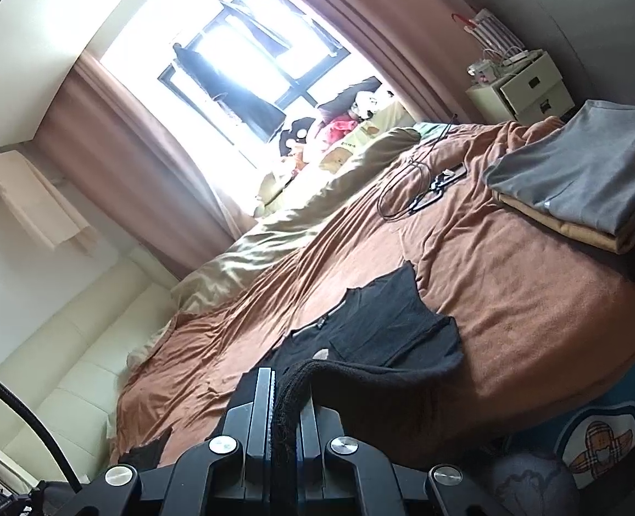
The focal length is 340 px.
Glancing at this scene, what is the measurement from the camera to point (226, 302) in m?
1.338

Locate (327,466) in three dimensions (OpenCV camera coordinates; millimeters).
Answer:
(4, 51, 74)

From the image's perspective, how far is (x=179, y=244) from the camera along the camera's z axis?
207.4 cm

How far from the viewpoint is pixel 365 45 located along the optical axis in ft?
4.916

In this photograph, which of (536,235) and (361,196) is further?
(361,196)

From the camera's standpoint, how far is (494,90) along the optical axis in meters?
1.220

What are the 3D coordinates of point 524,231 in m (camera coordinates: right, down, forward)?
(0.261, -0.040, 0.375)

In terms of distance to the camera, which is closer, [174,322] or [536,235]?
[536,235]

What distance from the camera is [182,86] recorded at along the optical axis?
2080 millimetres

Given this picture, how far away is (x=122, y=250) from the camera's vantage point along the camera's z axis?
6.736 ft

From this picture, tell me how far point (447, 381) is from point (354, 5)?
1.805 m

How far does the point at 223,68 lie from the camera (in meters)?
2.094

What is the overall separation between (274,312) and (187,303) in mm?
827

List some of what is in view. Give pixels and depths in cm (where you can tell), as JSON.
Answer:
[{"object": "small nightstand", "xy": [527, 88], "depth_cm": 114.6}, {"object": "cream padded headboard", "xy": [67, 362]}, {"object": "bright window", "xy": [232, 49]}]

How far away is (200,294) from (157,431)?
723mm

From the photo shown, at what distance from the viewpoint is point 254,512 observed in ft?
0.200

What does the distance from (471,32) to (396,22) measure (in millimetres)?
385

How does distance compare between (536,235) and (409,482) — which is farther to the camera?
(536,235)
